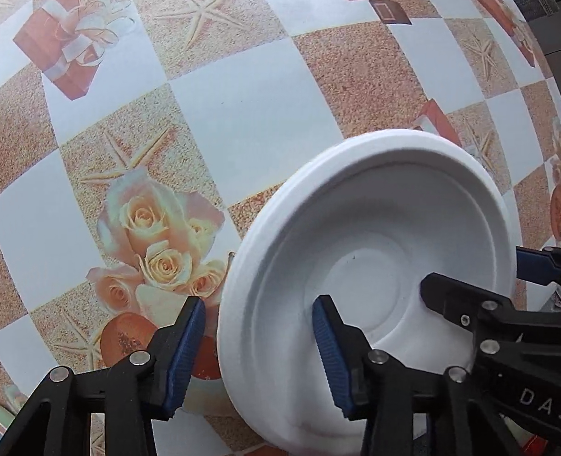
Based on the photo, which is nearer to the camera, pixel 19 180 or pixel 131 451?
pixel 131 451

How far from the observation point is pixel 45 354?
0.357ft

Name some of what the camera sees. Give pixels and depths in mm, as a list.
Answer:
- patterned tablecloth (228, 112): 120 mm

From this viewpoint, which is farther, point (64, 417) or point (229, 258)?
point (229, 258)

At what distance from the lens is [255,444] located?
137 millimetres

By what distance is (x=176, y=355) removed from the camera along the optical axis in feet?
0.253

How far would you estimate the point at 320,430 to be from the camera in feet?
0.312

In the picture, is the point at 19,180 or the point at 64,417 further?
the point at 19,180

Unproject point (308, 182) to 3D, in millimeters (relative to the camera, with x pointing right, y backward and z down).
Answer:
(8, -77, -12)

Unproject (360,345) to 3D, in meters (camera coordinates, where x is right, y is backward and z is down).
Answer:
(0.027, -0.084, 0.038)

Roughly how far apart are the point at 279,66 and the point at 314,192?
82 mm

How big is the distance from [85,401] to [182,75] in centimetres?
13.7

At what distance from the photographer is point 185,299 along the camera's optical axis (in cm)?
12.4

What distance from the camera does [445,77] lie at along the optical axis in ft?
0.460

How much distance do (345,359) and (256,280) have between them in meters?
0.037

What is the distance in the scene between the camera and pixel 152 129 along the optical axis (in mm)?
114

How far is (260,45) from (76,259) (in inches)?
5.51

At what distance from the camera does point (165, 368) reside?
0.070 meters
